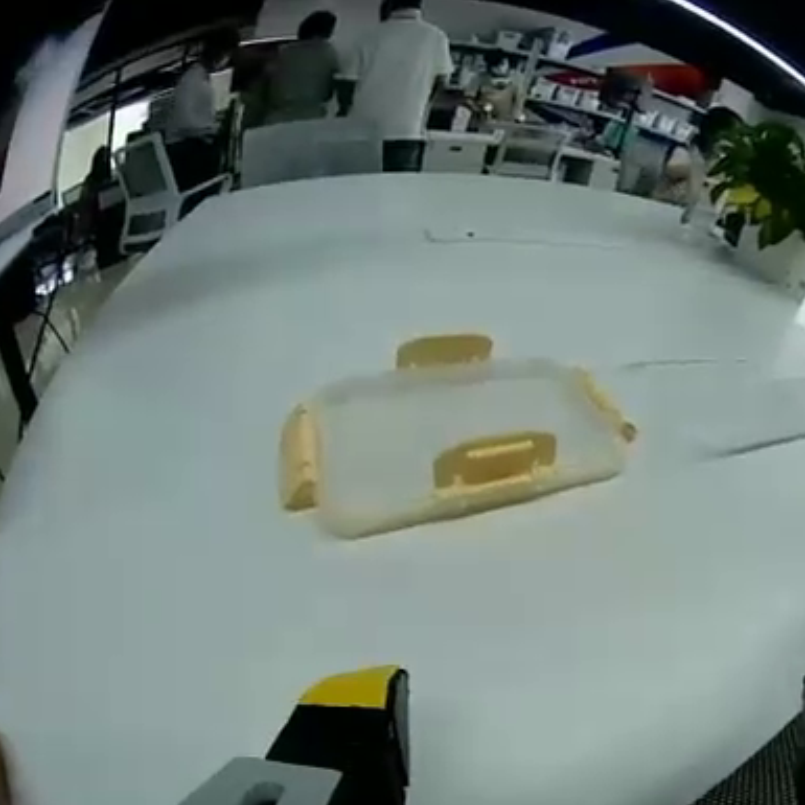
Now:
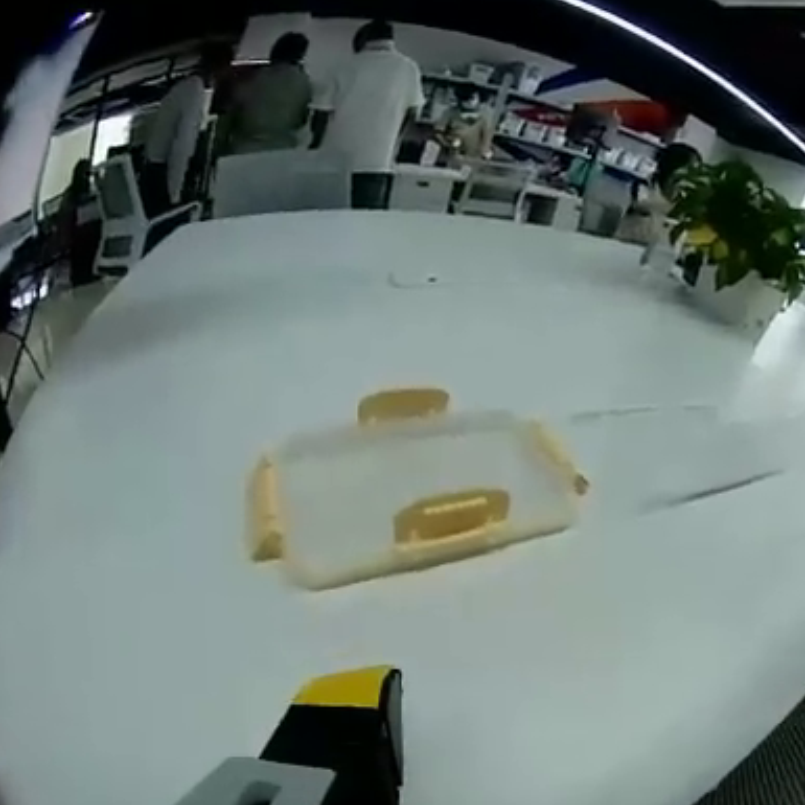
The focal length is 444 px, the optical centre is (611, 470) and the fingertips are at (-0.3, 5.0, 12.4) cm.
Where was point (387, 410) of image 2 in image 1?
[428, 357]
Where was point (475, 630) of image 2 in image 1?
[519, 580]
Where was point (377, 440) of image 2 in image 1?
[417, 386]
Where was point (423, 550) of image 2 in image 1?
[466, 497]
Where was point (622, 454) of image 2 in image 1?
[669, 404]
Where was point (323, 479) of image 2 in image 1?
[361, 423]
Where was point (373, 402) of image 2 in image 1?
[412, 348]
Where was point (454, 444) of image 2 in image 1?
[498, 388]
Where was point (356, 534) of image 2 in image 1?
[394, 479]
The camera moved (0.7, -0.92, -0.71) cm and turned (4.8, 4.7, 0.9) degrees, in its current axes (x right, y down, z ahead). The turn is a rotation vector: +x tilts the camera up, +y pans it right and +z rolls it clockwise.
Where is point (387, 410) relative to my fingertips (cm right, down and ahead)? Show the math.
Match in image 1: (428, 357)
Lens distortion: too large to triangulate
Depth by eye ~ 24.8 cm
Right of the camera ~ -13.8 cm
Down from the camera ~ -3.7 cm
From the fingertips = (right, down, depth) - fingertips = (-13.8, -3.7, 24.8) - (-0.3, 5.0, 12.4) = (-13.5, -8.7, 12.4) cm
Between the fingers? no
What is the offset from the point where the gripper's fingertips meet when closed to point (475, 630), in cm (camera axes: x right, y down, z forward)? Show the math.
Match in image 1: (519, 580)
Lens distortion: too large to triangulate
Depth by eye ~ 18.7 cm
Right of the camera ~ -6.2 cm
Down from the camera ~ 7.3 cm
From the fingertips = (right, down, depth) - fingertips = (-6.2, 7.3, 18.7) - (-0.3, 5.0, 12.4) = (-5.9, 2.3, 6.3) cm
Between the fingers? no
